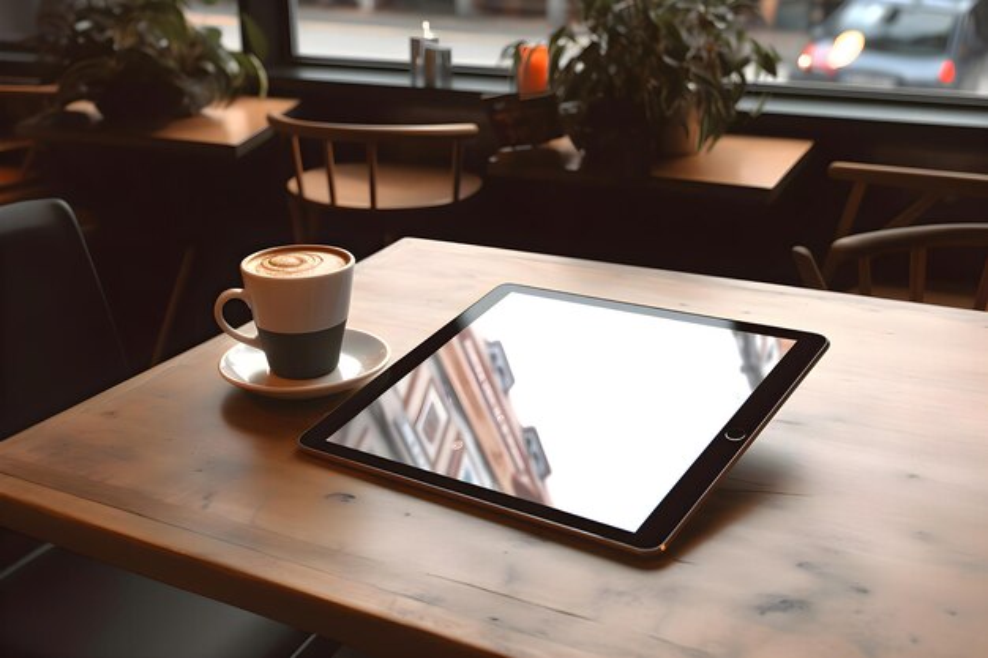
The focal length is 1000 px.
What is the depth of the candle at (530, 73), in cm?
265.4
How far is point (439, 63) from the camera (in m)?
3.02
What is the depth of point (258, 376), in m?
1.01
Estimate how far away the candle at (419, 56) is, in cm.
305.5
